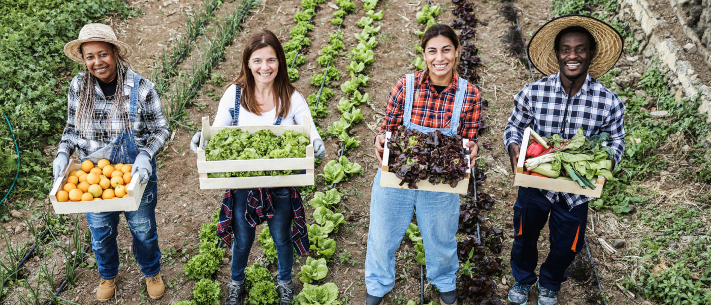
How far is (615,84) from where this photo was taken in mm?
6398

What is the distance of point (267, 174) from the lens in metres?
3.43

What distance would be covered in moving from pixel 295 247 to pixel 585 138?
225cm

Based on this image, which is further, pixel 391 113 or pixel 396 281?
pixel 396 281

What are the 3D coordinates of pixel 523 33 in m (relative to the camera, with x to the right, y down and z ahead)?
(2.72, -1.93, 7.94)

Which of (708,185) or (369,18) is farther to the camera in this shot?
(369,18)

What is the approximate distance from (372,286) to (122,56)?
8.38 feet

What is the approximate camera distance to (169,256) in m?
4.57

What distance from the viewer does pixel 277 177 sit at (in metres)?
3.20

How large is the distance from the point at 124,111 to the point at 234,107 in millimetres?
813

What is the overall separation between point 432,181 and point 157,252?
7.78ft

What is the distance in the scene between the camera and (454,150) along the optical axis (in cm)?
322

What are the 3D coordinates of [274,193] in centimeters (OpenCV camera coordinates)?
(-57, 29, 346)

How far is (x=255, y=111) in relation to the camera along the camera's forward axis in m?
3.42

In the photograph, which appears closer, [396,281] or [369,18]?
[396,281]

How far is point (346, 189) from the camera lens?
5.39 m

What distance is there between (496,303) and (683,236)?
6.77 feet

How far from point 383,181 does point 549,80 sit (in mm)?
1400

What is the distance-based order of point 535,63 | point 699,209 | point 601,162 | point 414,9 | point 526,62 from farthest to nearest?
1. point 414,9
2. point 526,62
3. point 699,209
4. point 535,63
5. point 601,162

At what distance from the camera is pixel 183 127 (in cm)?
616

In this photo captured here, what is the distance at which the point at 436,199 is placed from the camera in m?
3.41

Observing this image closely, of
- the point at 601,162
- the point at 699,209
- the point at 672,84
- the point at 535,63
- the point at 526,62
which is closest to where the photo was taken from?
the point at 601,162

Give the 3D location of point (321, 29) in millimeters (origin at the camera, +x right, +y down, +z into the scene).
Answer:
(-572, -2077, 8312)
